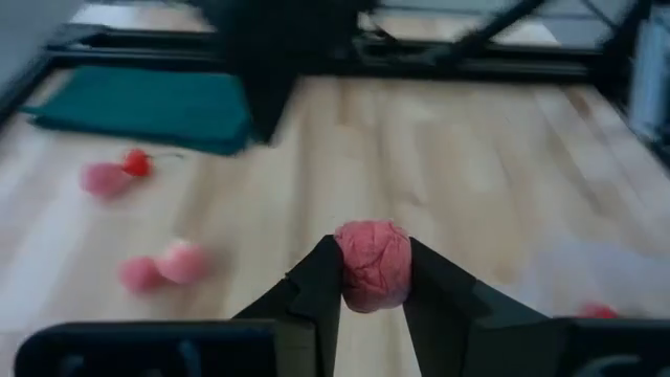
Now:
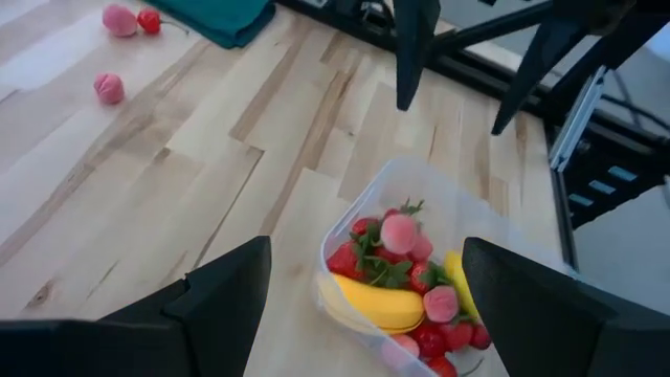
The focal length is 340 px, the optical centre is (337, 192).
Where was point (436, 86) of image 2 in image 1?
[470, 97]
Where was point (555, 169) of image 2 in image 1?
[645, 138]
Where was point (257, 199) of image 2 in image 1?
[361, 348]
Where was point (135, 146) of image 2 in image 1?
hidden
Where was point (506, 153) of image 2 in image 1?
[585, 144]
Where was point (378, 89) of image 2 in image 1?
[416, 130]
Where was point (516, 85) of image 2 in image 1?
moved
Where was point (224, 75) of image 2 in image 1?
[246, 191]
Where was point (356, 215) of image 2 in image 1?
hidden
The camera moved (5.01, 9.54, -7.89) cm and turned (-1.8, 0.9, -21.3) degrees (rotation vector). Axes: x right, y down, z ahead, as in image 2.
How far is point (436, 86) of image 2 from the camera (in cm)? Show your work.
Match in image 1: (470, 97)
Lens distortion: small
Without the rotation = (470, 97) rotated by (1.8, -0.9, 21.3) degrees = (492, 140)
Shift in x = 492 − 436 = 56 px
Pixels from centre = 492 − 337 = 155 px
Depth = (focal length × move right − pixels from centre × move ahead) ÷ shift = (340 × 5.01 − 155 × (-7.89)) ÷ 56 = (1703.4 − (-1222.95)) ÷ 56 = 2926.35 ÷ 56 = 52.3 cm
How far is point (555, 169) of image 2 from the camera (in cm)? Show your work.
Match in image 1: (645, 138)
Lens distortion: small
Without the rotation = (645, 138) rotated by (1.8, -0.9, 21.3) degrees = (636, 241)
Shift in x = 636 − 555 = 81 px
Pixels from centre = 636 − 337 = 299 px
Depth = (focal length × move right − pixels from centre × move ahead) ÷ shift = (340 × 5.01 − 299 × (-7.89)) ÷ 81 = (1703.4 − (-2359.11)) ÷ 81 = 4062.51 ÷ 81 = 50.2 cm
